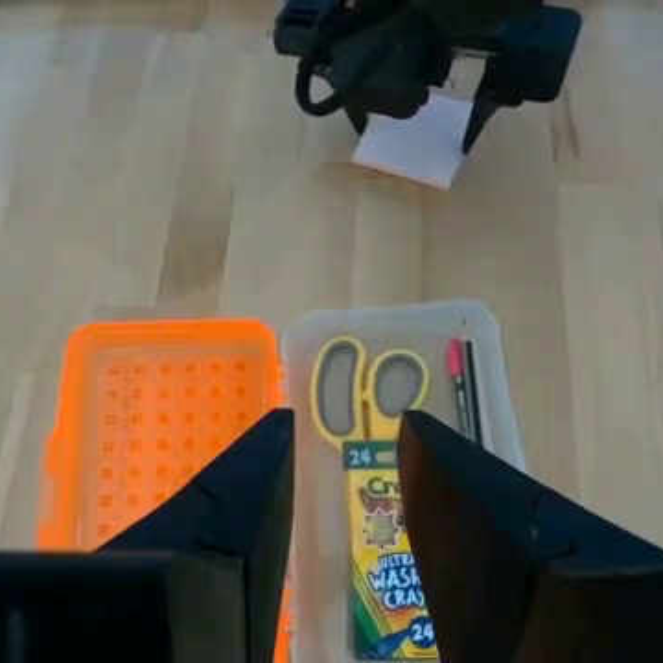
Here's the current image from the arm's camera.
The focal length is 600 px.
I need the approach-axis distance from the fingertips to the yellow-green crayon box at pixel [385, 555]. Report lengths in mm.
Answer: The yellow-green crayon box at pixel [385, 555] is 161 millimeters ahead.
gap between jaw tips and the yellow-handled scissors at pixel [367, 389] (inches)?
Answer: Around 10.7 inches to the yellow-handled scissors at pixel [367, 389].
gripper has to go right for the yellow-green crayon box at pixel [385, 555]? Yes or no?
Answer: Yes
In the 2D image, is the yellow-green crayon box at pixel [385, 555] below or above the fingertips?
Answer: The yellow-green crayon box at pixel [385, 555] appears below the fingertips in the 2D image.
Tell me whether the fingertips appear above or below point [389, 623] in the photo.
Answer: The fingertips appear above point [389, 623] in the photo.
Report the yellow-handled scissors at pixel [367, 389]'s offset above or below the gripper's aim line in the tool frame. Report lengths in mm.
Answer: The TCP, moving up or down in the tool frame to center on the yellow-handled scissors at pixel [367, 389], needs to go 104 millimeters down.
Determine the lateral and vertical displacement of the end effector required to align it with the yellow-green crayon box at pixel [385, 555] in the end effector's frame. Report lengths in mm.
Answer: Aligning the claw with the yellow-green crayon box at pixel [385, 555] in the end effector's frame takes 37 millimeters to the right and 161 millimeters down.
